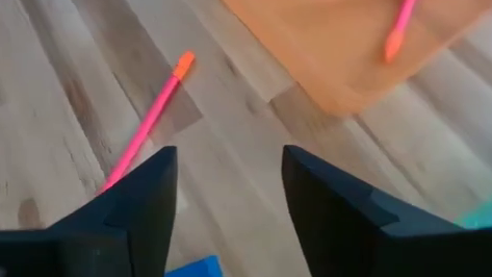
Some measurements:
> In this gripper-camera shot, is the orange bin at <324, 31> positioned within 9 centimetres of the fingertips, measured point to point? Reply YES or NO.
NO
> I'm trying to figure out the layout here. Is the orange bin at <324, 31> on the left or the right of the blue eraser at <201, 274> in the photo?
Right
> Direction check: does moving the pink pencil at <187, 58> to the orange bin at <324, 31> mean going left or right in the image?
Right
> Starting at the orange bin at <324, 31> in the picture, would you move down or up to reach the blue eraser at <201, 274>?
Down
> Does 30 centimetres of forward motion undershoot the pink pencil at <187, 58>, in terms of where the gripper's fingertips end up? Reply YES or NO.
NO
